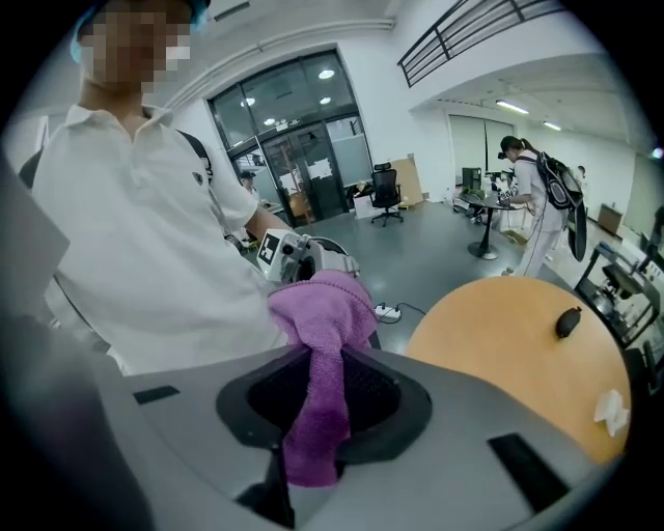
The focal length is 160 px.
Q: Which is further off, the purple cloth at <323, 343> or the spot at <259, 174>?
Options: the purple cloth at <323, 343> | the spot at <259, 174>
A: the spot at <259, 174>
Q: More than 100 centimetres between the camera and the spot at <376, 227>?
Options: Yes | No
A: Yes
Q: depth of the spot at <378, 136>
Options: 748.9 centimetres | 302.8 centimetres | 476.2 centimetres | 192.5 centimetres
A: 302.8 centimetres
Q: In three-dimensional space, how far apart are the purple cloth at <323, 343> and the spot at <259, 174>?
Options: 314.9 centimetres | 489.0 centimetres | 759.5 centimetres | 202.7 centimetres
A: 489.0 centimetres
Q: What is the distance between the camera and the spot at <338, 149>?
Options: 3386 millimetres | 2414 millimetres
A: 3386 millimetres
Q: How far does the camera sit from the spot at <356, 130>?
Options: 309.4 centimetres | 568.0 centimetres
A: 309.4 centimetres
